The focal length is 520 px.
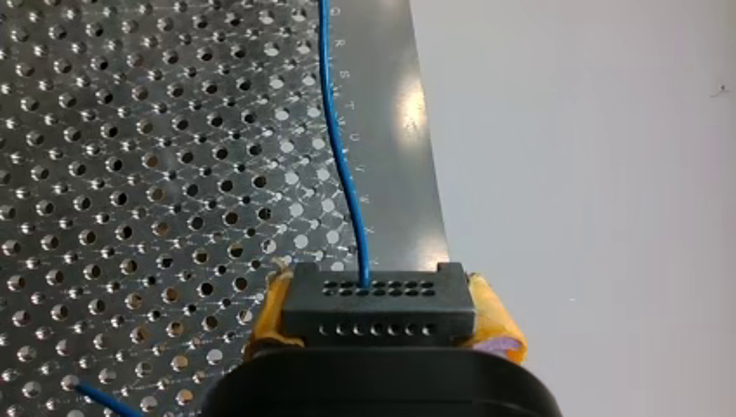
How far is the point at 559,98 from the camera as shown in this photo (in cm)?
36.3

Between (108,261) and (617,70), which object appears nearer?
(108,261)

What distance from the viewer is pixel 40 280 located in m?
0.296

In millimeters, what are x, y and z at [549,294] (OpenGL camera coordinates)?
(123, -49, -358)

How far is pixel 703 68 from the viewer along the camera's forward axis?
1.262ft

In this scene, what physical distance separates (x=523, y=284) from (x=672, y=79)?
187 mm

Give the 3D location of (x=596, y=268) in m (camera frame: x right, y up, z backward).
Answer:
(0.157, -0.031, -0.365)

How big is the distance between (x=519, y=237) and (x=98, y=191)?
265 mm

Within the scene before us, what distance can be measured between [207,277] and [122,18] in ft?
0.527

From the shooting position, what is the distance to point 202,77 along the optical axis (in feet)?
1.034

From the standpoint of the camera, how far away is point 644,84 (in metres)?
0.375

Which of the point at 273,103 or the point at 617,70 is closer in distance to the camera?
the point at 273,103

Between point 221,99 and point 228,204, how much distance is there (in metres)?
0.063

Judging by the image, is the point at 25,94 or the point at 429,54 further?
the point at 429,54

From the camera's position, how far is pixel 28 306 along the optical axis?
0.294 m

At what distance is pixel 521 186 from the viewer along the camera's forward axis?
356 millimetres

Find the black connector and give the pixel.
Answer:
(379, 294)

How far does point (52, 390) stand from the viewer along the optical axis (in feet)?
0.966
